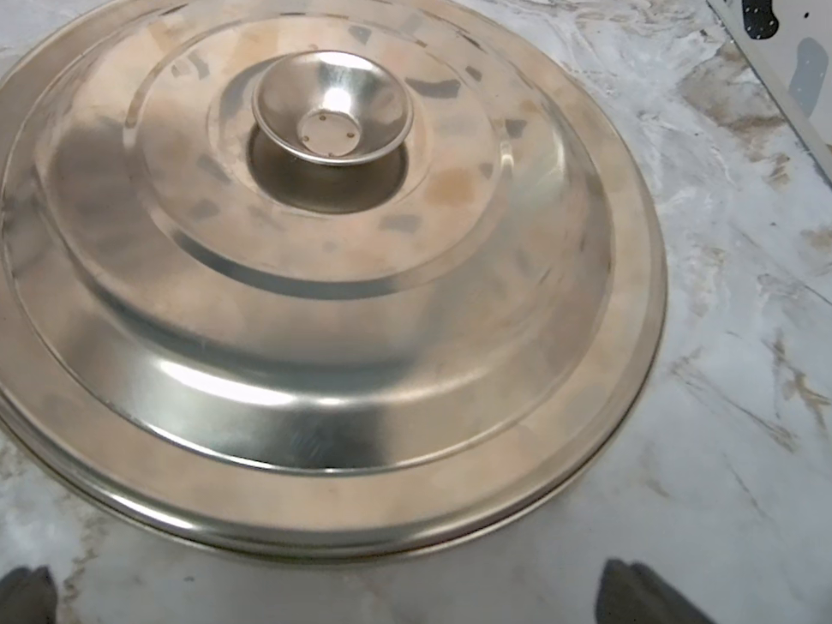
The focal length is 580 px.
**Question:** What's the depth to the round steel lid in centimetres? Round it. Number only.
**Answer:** 18

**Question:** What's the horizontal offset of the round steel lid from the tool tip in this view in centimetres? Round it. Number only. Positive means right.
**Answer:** -1

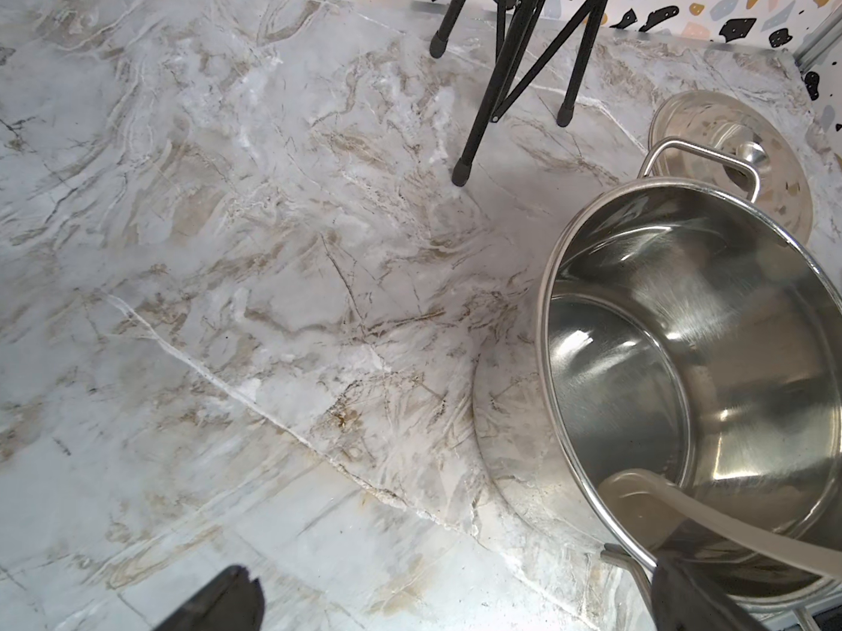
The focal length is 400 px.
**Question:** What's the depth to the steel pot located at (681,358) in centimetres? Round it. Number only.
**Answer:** 43

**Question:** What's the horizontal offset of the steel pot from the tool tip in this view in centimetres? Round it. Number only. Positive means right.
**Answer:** +24

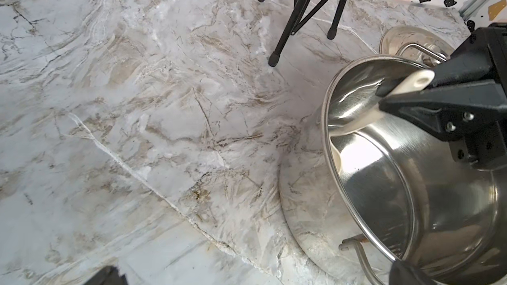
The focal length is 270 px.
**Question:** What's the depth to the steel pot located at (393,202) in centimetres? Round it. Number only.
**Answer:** 45

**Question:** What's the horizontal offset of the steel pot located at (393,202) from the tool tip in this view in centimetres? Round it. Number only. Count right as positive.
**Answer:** +23

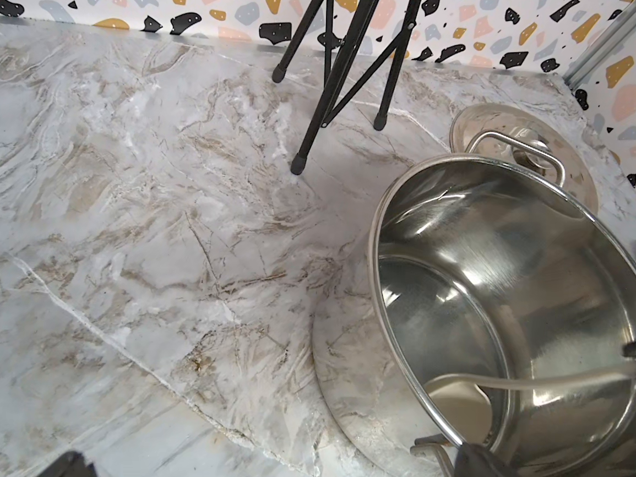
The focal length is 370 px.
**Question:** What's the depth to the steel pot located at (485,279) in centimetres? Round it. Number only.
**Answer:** 44

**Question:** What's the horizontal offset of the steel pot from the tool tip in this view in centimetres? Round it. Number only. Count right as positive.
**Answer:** +25

